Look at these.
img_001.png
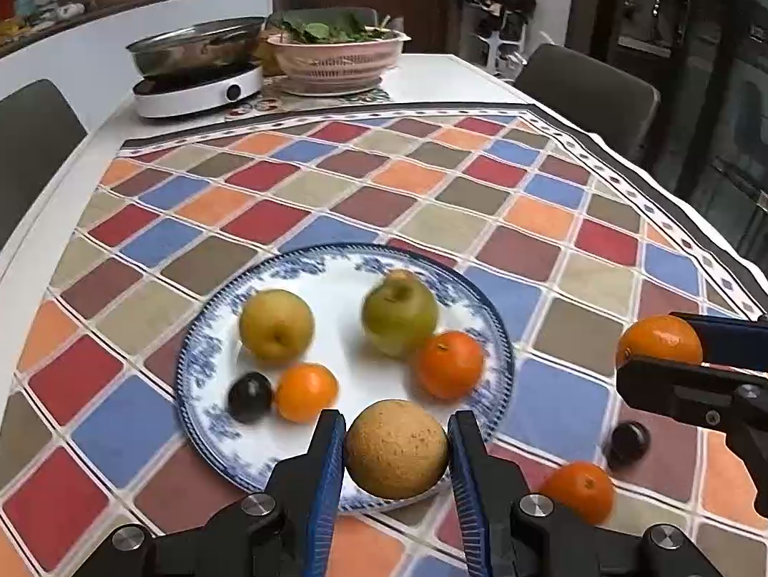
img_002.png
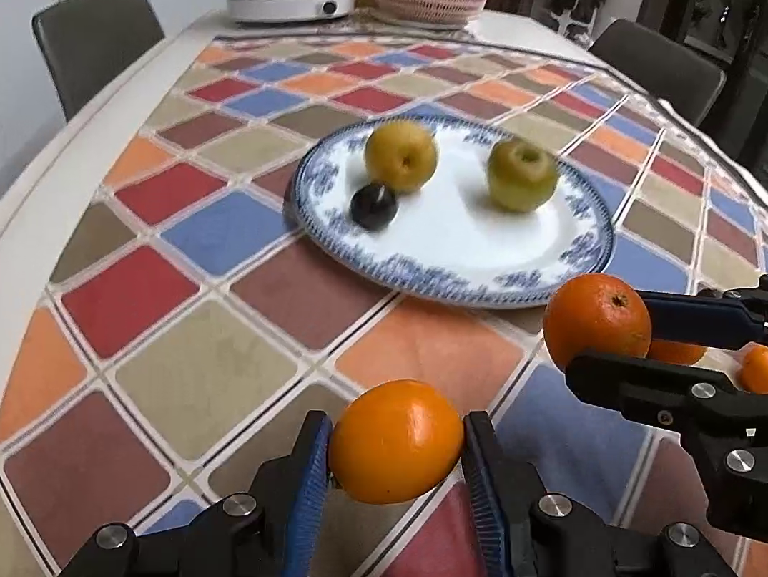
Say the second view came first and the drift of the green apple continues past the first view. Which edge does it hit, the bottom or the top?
the bottom
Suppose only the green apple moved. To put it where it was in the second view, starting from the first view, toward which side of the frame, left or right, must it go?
right
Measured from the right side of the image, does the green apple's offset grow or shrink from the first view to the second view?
shrink
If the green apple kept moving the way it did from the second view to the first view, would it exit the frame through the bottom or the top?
the bottom
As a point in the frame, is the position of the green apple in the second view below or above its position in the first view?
above
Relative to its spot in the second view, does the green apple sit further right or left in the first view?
left
